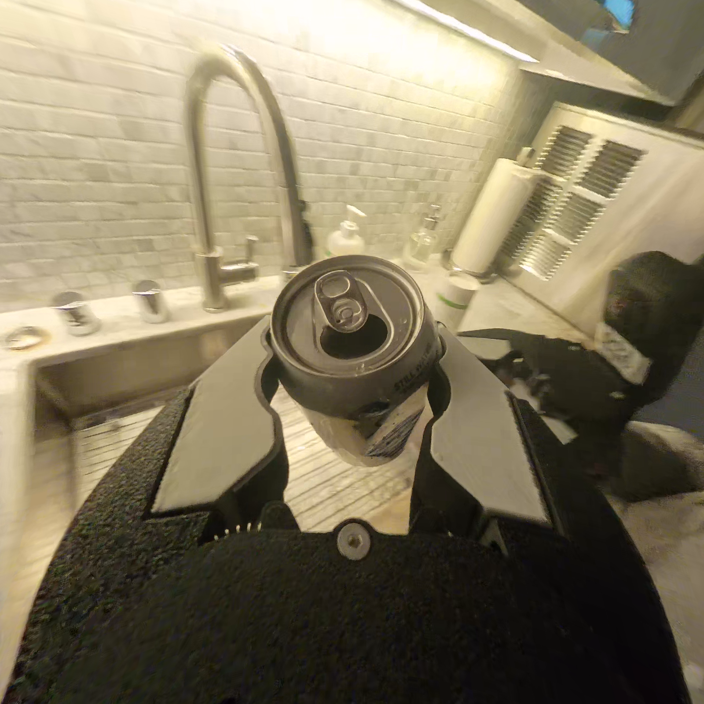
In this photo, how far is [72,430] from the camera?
51.9cm

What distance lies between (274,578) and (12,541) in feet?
1.433

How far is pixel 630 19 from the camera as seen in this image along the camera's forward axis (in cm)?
30.8

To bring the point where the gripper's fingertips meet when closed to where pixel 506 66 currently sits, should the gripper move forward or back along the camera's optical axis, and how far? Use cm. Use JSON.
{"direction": "forward", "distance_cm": 50.8}

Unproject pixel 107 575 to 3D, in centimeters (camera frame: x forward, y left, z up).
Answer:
(5.1, 4.2, -3.8)

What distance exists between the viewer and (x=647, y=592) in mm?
49

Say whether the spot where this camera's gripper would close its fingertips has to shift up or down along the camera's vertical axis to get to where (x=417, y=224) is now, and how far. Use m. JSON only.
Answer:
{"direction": "up", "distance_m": 0.353}

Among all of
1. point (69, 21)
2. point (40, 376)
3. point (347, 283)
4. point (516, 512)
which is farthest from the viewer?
point (40, 376)

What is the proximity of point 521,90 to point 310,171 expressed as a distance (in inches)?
23.28

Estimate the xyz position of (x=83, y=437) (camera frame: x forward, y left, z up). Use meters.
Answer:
(0.521, 0.473, -0.151)

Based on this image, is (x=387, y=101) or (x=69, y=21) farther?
(x=387, y=101)

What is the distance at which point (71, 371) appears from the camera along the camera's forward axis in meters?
0.475

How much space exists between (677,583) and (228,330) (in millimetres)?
626

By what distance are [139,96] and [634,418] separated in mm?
1149

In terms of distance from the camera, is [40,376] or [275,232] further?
[275,232]

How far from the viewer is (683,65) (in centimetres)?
44.4

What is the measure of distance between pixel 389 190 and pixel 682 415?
2.920 feet

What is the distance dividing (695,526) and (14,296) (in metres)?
0.835

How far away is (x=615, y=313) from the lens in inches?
7.07

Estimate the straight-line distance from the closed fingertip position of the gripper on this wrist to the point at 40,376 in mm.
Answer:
563

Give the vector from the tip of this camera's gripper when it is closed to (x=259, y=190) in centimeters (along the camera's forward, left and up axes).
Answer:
(40.5, 17.6, 29.0)

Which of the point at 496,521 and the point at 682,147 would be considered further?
the point at 682,147

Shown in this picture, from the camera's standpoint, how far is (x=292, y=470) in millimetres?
575

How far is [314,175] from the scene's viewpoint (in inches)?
23.44

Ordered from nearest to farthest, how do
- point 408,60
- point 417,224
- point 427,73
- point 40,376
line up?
point 40,376 < point 408,60 < point 427,73 < point 417,224

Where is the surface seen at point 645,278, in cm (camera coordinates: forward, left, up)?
(15.4, -15.3, 3.8)

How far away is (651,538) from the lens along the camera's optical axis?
21.7 cm
